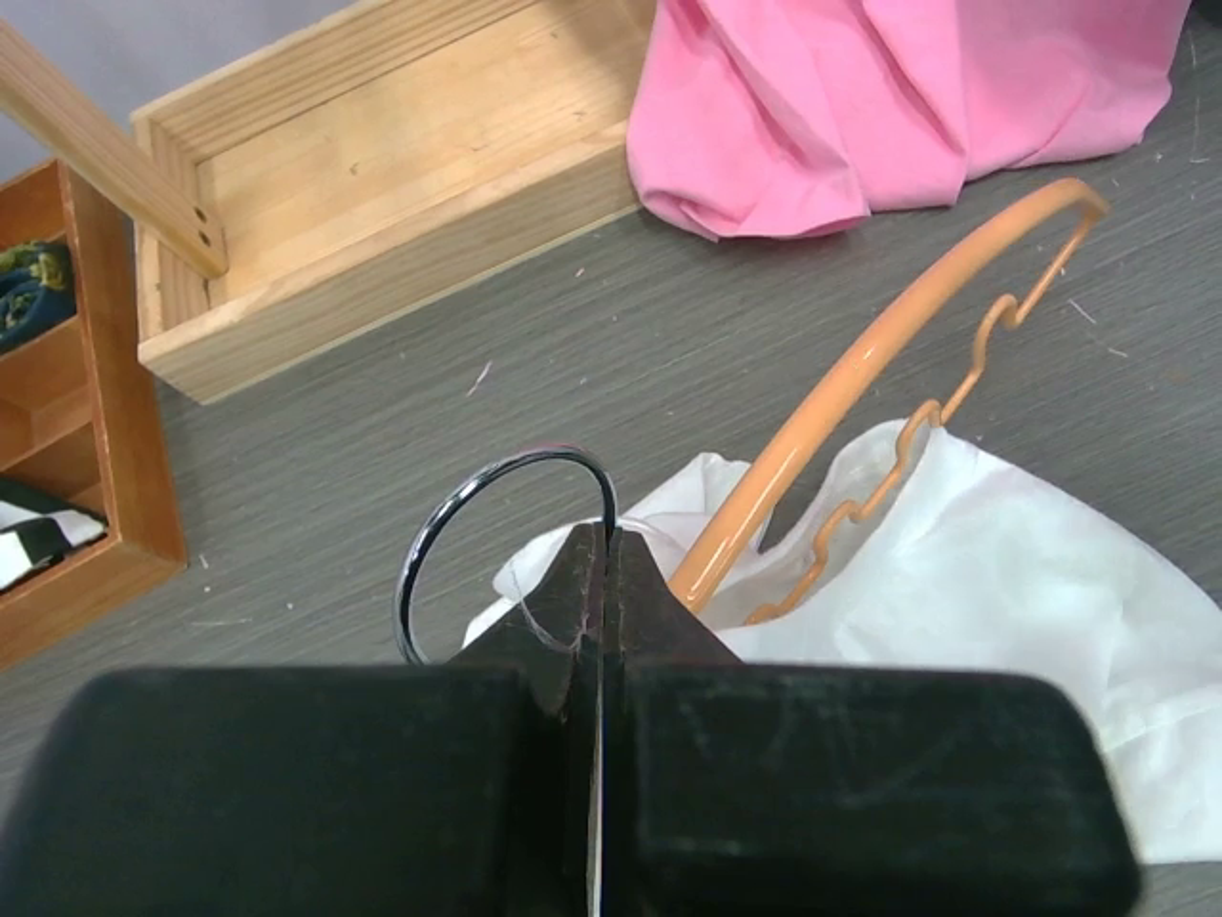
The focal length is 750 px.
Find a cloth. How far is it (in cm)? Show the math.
Position in the image: (791, 115)
Edges: (631, 119), (1150, 119)
Span in pixels = 1150 - 631 = 519 px
Actual span ≈ 26.6 cm
Distance from the camera = focal length × actual span / span in pixels = 750 × 26.6 / 519 = 38.4 cm
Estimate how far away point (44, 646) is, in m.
0.418
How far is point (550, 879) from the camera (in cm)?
6.5
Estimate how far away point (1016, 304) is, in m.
0.370
